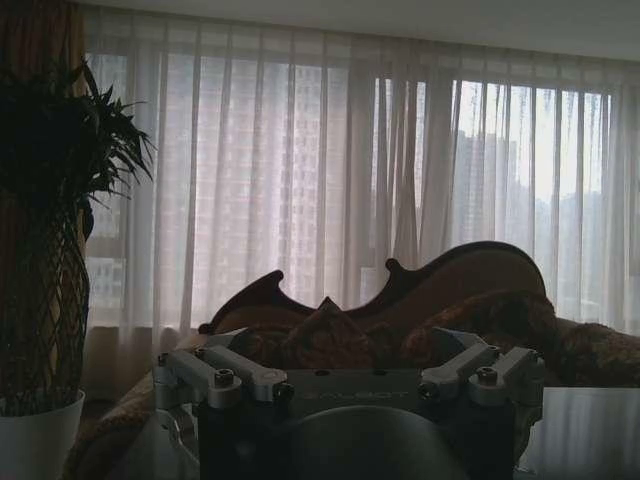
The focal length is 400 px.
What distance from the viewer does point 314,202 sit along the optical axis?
2433mm

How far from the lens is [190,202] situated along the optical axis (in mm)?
2347

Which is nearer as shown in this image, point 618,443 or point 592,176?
point 618,443

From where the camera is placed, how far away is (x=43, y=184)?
60.46 inches

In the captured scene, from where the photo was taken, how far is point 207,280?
2.36 metres

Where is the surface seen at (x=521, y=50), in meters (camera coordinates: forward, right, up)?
(2.588, 1.337, 1.277)

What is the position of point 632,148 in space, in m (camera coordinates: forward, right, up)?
(2.672, 2.148, 0.646)

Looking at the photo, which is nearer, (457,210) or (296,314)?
(296,314)

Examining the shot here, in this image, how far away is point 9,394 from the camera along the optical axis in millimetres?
1517

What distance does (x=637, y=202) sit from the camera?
2.67 m

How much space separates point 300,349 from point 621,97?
282.3 centimetres

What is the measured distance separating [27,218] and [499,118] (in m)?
2.67

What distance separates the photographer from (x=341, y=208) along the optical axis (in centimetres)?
244.7

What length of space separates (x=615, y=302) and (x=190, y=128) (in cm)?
302.0

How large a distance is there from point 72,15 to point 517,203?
289.0cm

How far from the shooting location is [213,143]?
7.775 ft

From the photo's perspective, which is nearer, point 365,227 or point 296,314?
point 296,314
